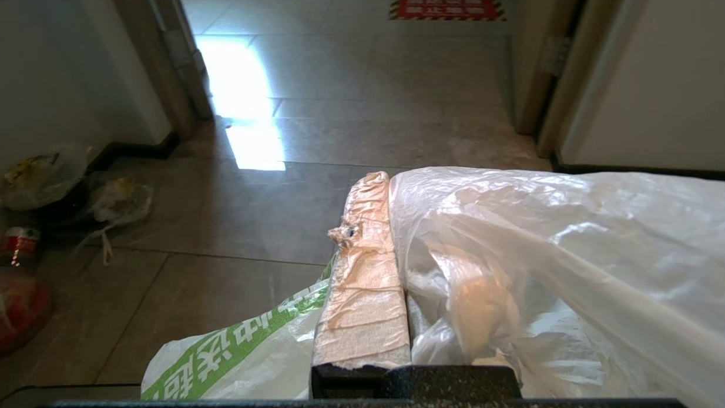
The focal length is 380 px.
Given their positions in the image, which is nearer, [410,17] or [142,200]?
[142,200]

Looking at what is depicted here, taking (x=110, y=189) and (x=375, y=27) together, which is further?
(x=375, y=27)

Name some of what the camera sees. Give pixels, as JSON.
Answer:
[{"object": "trash bag", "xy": [539, 230]}]

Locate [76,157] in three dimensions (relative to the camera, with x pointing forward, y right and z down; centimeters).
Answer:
(89.3, -68.4, -11.0)

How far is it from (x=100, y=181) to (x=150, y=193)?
11.8 cm

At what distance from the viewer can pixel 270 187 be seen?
3.590 ft

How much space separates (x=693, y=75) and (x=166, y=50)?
1378 millimetres

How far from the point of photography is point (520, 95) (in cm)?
125.8

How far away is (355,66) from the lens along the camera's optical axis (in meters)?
1.62

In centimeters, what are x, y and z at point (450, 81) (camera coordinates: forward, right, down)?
(151.1, 34.9, -48.5)

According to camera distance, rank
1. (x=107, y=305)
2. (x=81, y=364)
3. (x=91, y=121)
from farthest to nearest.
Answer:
(x=91, y=121) → (x=107, y=305) → (x=81, y=364)

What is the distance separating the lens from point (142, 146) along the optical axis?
1191mm

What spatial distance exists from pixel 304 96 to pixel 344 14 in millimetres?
887

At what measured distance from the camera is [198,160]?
1.20 m

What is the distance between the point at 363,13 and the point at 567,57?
1.37 m

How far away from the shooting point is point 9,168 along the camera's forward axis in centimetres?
89.2

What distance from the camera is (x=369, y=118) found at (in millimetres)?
1331

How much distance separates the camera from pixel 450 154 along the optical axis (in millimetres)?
1174
